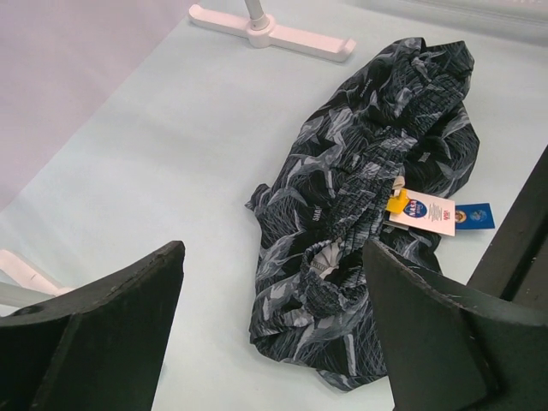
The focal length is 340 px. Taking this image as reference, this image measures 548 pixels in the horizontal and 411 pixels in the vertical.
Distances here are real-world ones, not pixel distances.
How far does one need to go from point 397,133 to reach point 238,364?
1.105ft

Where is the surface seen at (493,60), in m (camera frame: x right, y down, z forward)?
(0.310, -0.208, 0.469)

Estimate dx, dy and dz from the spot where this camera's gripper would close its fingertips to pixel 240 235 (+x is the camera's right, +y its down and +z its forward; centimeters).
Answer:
(-5.1, 2.4, 31.3)

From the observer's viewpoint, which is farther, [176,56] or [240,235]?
[176,56]

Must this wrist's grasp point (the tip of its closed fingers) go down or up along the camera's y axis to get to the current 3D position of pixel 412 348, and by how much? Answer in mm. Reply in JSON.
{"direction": "down", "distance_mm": 23}

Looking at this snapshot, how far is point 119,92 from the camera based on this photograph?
668mm

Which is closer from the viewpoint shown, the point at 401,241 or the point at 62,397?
the point at 62,397

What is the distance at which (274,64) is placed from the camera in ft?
1.905

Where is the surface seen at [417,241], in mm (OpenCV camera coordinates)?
(150, 39, 352)

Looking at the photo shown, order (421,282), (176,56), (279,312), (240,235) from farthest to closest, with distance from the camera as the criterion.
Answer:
(176,56), (240,235), (279,312), (421,282)

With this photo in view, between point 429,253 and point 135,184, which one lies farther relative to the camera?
point 135,184

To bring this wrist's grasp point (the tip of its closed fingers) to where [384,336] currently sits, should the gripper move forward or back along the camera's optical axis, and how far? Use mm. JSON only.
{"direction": "back", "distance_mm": 32}

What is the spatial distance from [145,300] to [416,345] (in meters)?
0.081

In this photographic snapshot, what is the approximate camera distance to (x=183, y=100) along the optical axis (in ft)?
1.992

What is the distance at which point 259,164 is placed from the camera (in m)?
0.502

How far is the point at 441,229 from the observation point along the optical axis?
0.361m

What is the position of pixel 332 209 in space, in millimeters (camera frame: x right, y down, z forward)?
(65, 4, 388)

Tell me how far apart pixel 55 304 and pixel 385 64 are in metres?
0.478

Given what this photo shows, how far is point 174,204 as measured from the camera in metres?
0.514

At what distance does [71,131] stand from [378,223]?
61.9cm

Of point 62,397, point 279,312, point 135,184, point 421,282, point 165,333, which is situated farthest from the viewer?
point 135,184

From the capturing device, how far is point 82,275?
0.503 metres

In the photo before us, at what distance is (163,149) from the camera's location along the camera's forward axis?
0.570m

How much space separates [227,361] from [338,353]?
0.468 feet

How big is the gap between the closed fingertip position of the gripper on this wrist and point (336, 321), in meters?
0.217

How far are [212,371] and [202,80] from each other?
0.490 m

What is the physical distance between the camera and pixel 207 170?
0.524 m
